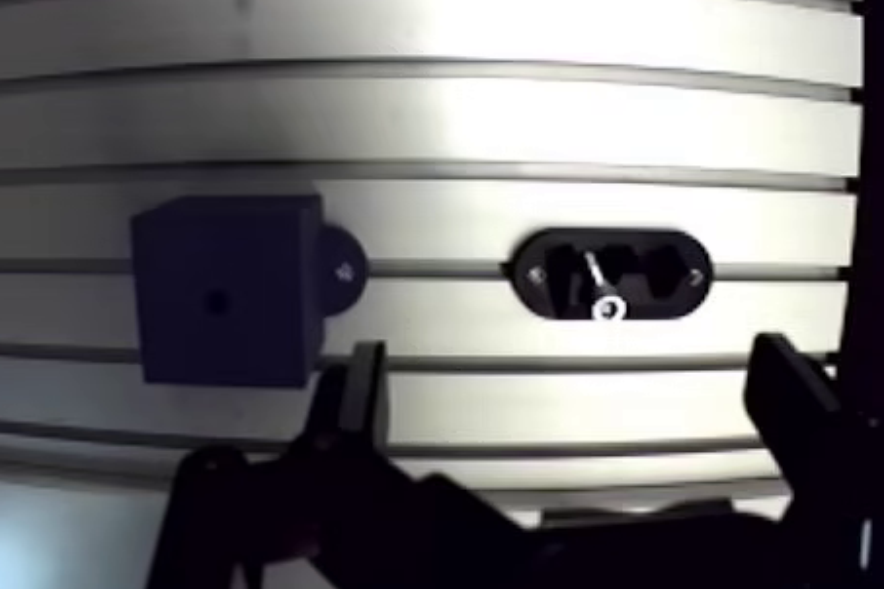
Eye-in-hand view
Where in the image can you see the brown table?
Not in frame

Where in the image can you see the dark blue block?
[225, 287]

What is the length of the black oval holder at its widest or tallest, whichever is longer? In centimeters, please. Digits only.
10.7

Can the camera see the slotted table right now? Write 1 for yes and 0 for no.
1

